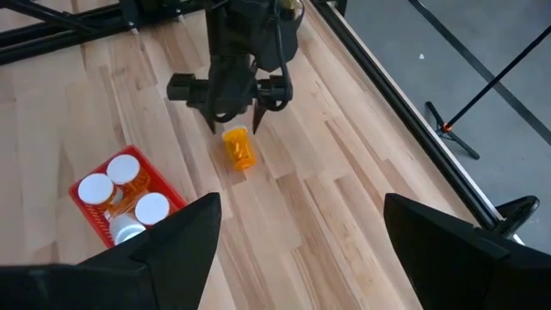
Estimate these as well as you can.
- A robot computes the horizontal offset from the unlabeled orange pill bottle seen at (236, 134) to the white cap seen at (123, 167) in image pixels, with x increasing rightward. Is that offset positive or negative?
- Negative.
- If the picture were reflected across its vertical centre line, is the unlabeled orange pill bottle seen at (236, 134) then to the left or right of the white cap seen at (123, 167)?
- Left.
